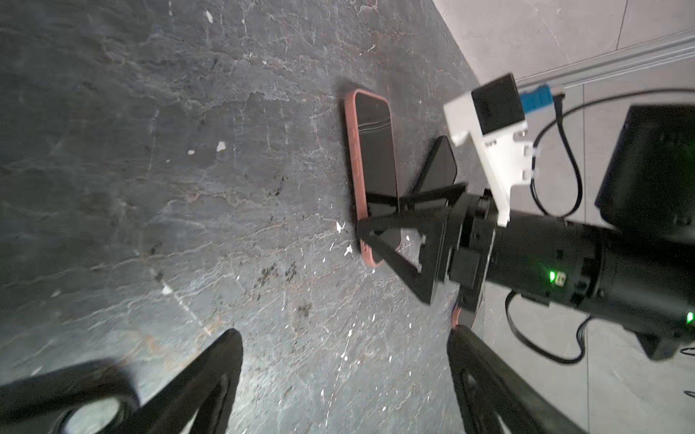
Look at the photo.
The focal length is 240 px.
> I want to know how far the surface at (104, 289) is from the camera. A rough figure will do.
~11 cm
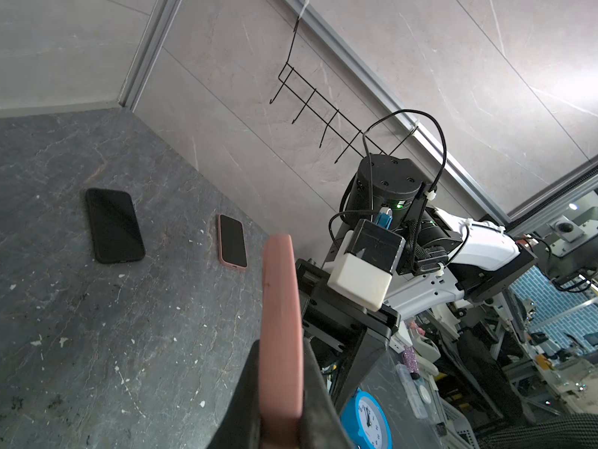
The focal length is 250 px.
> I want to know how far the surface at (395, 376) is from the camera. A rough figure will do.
~79 cm
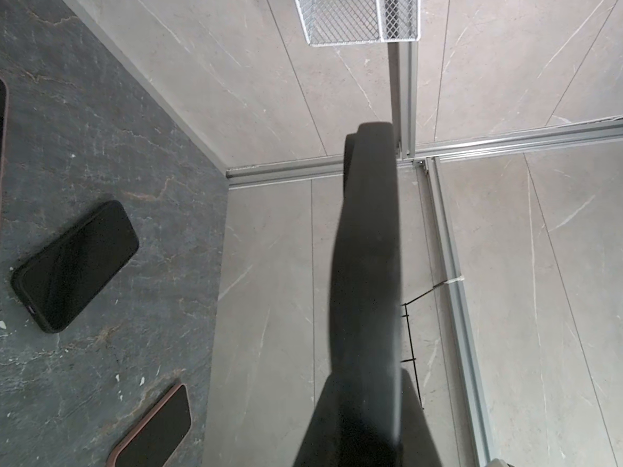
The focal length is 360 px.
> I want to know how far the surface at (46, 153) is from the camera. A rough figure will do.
~43 cm
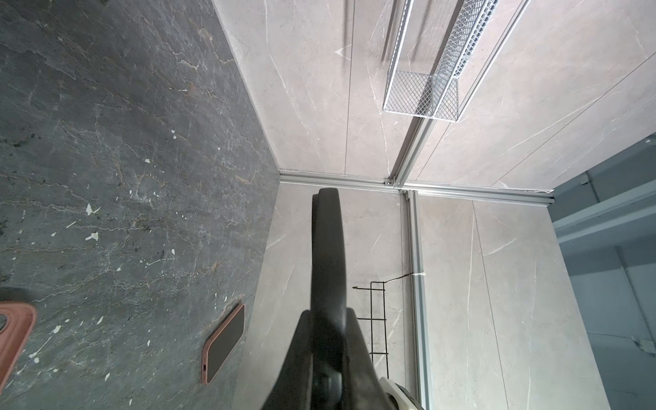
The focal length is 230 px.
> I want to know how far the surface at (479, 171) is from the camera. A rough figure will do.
~73 cm
